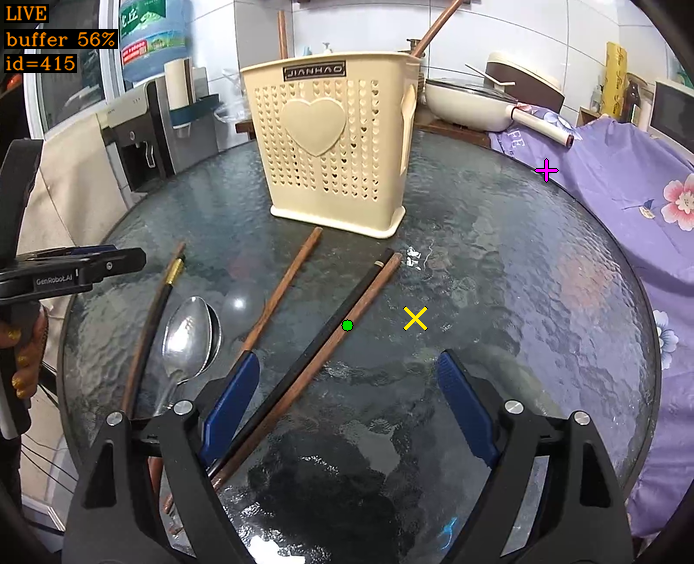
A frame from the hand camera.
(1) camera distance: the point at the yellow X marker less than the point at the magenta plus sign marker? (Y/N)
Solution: Y
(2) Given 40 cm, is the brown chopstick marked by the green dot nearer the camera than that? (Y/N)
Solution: Y
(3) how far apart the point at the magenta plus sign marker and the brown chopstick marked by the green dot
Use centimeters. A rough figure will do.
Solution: Straight-line distance, the point at the magenta plus sign marker to the brown chopstick marked by the green dot: 67 cm.
